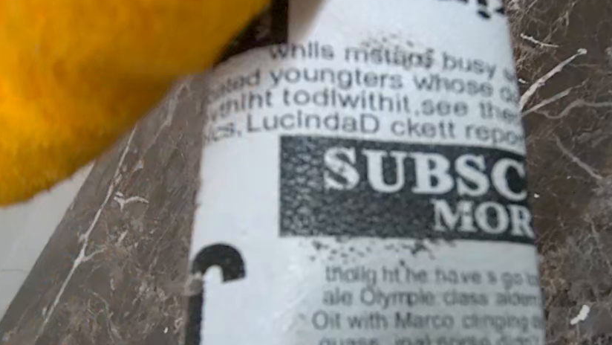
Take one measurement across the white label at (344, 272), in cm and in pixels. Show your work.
Actual size ≈ 5.6 cm
Opposite edges: (194, 272), (537, 272)
Apparent size = 537 − 194 = 343 px
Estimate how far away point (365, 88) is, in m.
0.082
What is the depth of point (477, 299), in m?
0.078
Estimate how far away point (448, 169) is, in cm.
8.2
